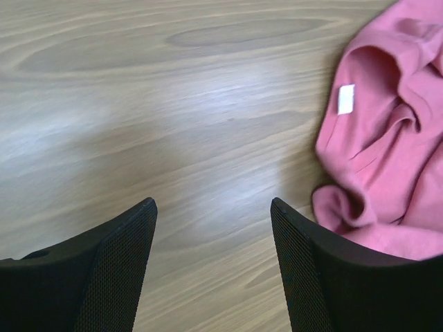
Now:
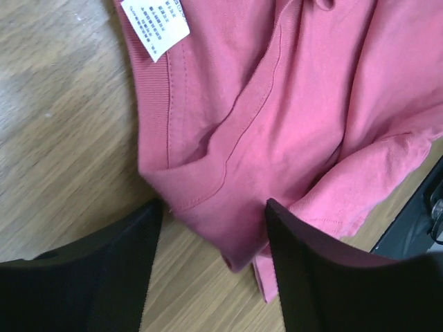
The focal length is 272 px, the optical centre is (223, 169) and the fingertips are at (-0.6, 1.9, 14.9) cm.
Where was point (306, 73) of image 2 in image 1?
[394, 162]
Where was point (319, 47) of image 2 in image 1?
[404, 152]
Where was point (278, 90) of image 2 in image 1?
[376, 163]
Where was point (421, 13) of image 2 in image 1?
out of view
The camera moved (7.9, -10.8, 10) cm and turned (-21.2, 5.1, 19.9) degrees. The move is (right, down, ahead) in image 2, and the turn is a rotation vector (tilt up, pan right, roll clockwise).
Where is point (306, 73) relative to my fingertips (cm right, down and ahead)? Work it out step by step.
Match in image 1: (394, 162)
Lens distortion: small
Corrected for the turn = (394, 162) rotated by (21.2, -5.1, -19.9) degrees = (349, 0)
Disparity in y = 0 − 73 = -73 px
Pixels from centre = 0 − 169 = -169 px
Depth = (focal length × move down − pixels from centre × move ahead) / disparity = (272 × (-10.8) − (-169) × 10) / (-73) = (-2937.6 − (-1690)) / (-73) = -1247.6 / (-73) = 17.1 cm
Right of the camera = (x − centre x) × depth / focal length = (306 − 223) × 17.1 / 272 = 5.2 cm
Down from the camera = (y − centre y) × depth / focal length = (73 − 169) × 17.1 / 272 = -6.0 cm
Offset = (right, down, depth) − fingertips = (5.2, -6.0, 17.1) − (-0.6, 1.9, 14.9) = (5.8, -7.9, 2.2) cm
Would the fingertips close on that exact spot? no
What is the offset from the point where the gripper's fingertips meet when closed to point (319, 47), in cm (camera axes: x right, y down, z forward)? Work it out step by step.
Match in image 1: (404, 152)
Lens distortion: small
Corrected for the turn = (404, 152) rotated by (21.2, -5.1, -19.9) degrees = (358, -16)
Disparity in y = -16 − 47 = -63 px
Pixels from centre = -16 − 169 = -185 px
Depth = (focal length × move down − pixels from centre × move ahead) / disparity = (272 × (-10.8) − (-185) × 10) / (-63) = (-2937.6 − (-1850)) / (-63) = -1087.6 / (-63) = 17.3 cm
Right of the camera = (x − centre x) × depth / focal length = (319 − 223) × 17.3 / 272 = 6.1 cm
Down from the camera = (y − centre y) × depth / focal length = (47 − 169) × 17.3 / 272 = -7.8 cm
Offset = (right, down, depth) − fingertips = (6.1, -7.8, 17.3) − (-0.6, 1.9, 14.9) = (6.7, -9.7, 2.4) cm
Would the fingertips close on that exact spot? no
